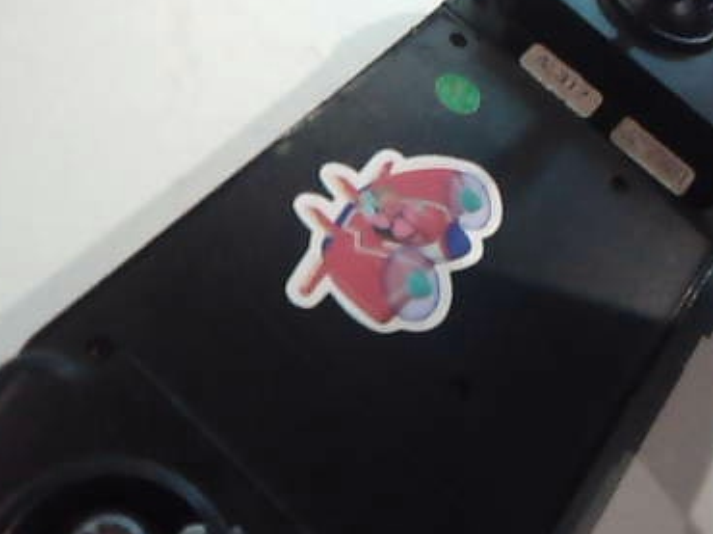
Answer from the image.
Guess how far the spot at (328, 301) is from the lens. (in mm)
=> approximately 149 millimetres
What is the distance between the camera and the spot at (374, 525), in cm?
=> approximately 13.4 centimetres
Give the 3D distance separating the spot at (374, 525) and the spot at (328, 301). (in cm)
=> approximately 3.7 centimetres
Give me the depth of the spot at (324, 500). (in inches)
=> approximately 5.2 inches
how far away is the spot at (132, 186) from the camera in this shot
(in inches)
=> approximately 6.7 inches
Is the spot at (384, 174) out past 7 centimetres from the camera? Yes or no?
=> yes
